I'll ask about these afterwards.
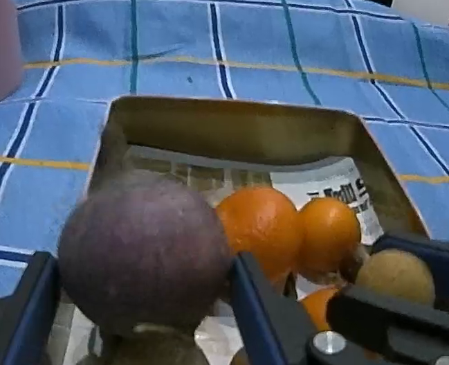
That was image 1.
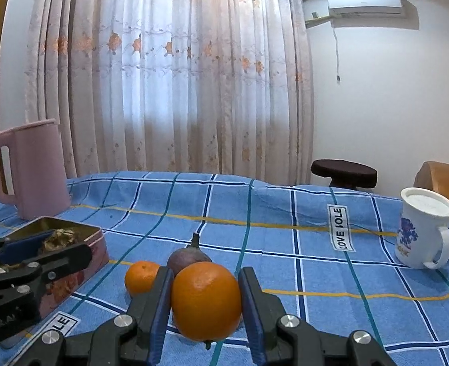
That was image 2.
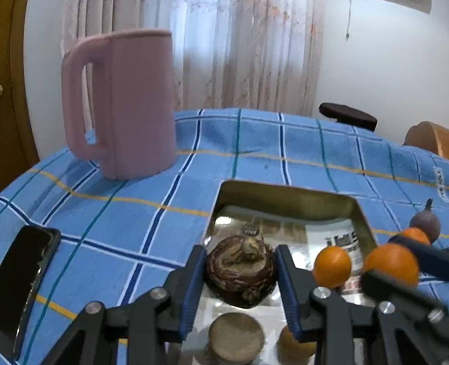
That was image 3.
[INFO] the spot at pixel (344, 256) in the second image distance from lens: 12 in.
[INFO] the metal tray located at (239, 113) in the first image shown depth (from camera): 10 in.
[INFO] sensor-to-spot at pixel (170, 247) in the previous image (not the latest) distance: 13 in.
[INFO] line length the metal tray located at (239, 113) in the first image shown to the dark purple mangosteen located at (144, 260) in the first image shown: 6 in.
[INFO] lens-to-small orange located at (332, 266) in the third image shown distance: 5 in.
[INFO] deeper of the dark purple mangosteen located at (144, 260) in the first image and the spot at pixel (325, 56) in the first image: The spot at pixel (325, 56) in the first image.
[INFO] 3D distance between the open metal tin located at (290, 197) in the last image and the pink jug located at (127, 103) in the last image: 9 in.
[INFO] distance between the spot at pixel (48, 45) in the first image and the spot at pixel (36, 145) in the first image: 7 in.
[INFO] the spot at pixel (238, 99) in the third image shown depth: 53 in.
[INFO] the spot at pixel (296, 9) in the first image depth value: 16 in.
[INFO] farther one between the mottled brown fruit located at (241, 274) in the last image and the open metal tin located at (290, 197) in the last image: The open metal tin.
